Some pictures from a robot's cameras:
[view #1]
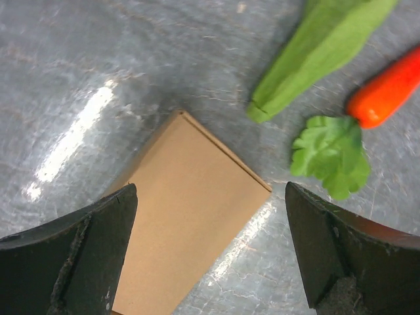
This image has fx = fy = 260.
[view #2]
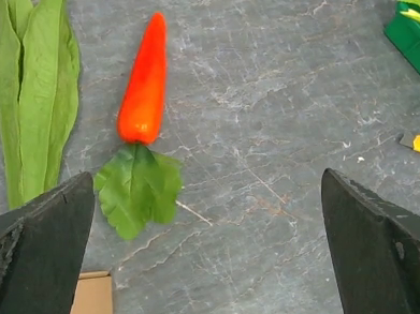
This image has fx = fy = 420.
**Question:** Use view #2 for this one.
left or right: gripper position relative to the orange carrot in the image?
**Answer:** Right

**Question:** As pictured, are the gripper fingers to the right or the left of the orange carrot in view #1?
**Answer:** Left

